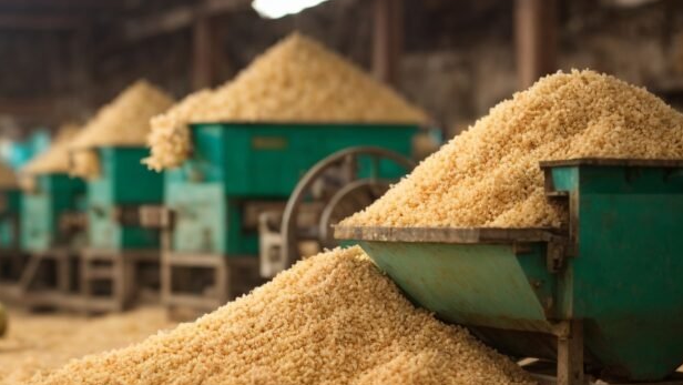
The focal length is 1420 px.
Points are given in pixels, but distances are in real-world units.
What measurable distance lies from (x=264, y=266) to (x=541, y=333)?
4.52 metres

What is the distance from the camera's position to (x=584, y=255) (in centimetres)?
670

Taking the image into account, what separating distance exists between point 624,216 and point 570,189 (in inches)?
12.0

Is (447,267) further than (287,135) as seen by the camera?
No

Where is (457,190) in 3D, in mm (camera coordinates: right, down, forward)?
(576, -11, 7042)

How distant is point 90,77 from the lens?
941 inches

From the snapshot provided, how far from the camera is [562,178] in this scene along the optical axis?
677 centimetres

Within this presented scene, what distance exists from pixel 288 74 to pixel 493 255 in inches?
250

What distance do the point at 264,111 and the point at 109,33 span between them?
1279cm

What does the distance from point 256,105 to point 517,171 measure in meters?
5.89

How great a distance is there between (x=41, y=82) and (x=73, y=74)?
966 millimetres

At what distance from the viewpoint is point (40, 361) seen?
10455 mm

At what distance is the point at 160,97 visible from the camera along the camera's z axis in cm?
1631

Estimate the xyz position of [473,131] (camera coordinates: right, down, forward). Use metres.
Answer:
(0.69, -0.32, 7.41)

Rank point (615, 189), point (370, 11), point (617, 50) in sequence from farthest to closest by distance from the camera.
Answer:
1. point (370, 11)
2. point (617, 50)
3. point (615, 189)

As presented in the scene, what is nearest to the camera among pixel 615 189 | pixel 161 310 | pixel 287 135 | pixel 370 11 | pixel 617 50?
pixel 615 189

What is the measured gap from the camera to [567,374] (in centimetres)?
686

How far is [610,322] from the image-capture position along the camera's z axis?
6.83 m

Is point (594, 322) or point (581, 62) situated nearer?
point (594, 322)

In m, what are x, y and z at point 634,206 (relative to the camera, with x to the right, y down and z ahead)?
(1.41, 0.07, 6.77)

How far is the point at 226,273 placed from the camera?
12.8 metres

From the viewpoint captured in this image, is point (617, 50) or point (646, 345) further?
point (617, 50)

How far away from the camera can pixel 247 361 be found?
6894 millimetres
